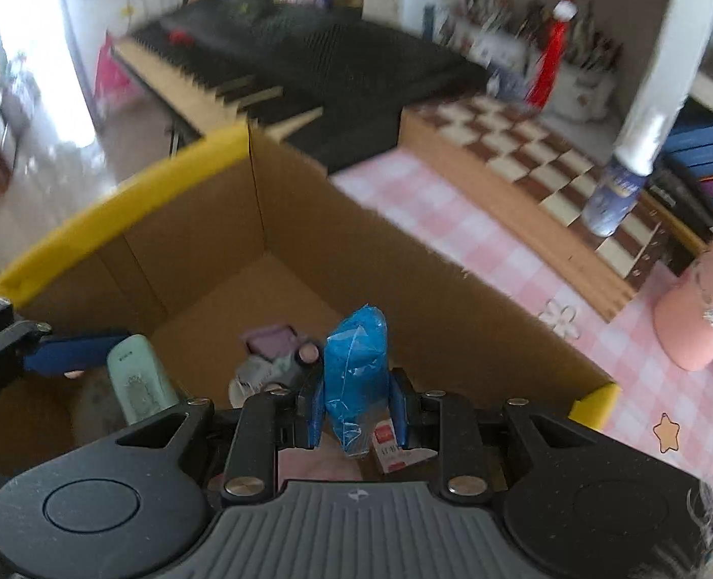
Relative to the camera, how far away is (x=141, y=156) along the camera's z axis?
5.364 ft

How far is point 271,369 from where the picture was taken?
0.199 metres

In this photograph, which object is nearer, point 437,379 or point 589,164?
point 437,379

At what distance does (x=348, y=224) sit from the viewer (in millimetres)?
188

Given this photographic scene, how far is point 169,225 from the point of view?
20.9 centimetres

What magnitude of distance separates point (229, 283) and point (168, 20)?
2.949 ft

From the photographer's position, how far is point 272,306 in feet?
0.887

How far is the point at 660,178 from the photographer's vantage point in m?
0.312

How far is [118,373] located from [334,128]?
0.321 m

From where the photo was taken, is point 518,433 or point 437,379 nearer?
point 518,433

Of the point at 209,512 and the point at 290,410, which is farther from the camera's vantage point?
the point at 290,410

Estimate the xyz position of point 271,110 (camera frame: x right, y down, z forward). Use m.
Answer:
(-0.102, -0.214, 0.410)

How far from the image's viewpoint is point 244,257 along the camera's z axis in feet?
0.929

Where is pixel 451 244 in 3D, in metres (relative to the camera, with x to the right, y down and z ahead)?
(0.080, -0.038, 0.313)

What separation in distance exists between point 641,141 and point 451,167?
7.39 inches

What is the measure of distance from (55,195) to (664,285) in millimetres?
2333

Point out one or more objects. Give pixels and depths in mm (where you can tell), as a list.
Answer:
- blue plastic packet (357, 356): 131 mm
- small red-and-white carton (395, 449)
- pink checked tablecloth (471, 234): 321 mm

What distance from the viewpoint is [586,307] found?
0.922ft
